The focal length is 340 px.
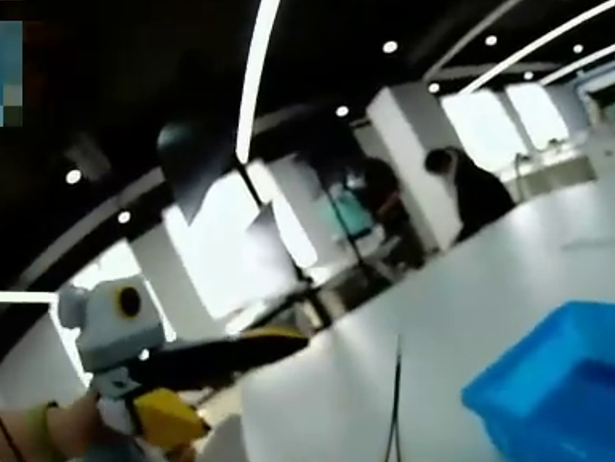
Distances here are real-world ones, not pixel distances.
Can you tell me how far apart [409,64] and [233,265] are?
10.974 feet

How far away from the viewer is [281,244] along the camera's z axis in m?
0.89

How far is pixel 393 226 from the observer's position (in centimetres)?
253.0

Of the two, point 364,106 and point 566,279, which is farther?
point 364,106

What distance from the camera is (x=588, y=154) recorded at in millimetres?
1972

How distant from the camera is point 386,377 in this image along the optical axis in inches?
14.69

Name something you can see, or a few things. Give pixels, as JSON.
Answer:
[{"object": "tweezers", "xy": [394, 425]}]

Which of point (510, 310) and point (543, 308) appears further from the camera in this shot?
point (510, 310)

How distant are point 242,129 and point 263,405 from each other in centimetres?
327.5

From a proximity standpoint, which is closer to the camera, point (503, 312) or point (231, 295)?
point (503, 312)

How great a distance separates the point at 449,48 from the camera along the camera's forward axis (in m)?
3.61

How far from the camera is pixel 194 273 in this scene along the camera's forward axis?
4146 mm

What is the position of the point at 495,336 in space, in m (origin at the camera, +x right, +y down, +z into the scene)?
(0.206, 0.111, 0.319)

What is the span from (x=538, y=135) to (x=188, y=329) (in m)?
6.27

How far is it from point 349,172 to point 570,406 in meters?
1.95

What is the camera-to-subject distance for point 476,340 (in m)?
0.34

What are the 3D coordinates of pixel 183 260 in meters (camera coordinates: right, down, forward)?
(-1.599, 0.307, 4.153)

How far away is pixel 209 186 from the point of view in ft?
3.16
